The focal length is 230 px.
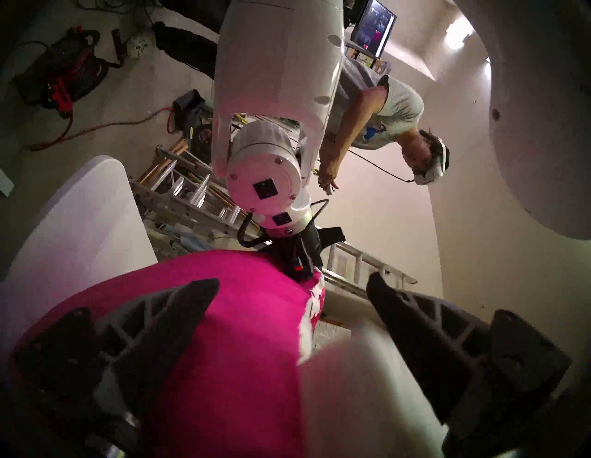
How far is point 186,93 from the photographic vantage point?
64.91 inches

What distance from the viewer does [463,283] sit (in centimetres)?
219.4

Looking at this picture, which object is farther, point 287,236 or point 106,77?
point 106,77

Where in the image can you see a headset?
(430, 175)

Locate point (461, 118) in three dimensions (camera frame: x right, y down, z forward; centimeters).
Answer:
(266.3, -163.8, 310.2)

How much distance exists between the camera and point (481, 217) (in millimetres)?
2281

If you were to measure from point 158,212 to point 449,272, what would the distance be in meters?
3.07

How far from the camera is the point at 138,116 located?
1.23 m

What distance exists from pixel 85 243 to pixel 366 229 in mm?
2426

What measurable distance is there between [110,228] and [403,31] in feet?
18.78

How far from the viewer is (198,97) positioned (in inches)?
70.39

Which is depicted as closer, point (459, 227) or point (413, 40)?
point (459, 227)

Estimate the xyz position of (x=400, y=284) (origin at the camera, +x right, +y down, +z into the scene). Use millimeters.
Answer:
(1123, 643, 2240)

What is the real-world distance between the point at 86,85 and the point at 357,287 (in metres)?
2.10

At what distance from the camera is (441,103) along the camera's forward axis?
366.9cm

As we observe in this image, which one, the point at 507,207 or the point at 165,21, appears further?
the point at 507,207

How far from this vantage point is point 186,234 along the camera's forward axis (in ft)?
5.06

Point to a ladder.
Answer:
(191,192)

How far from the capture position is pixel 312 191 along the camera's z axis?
2.46m
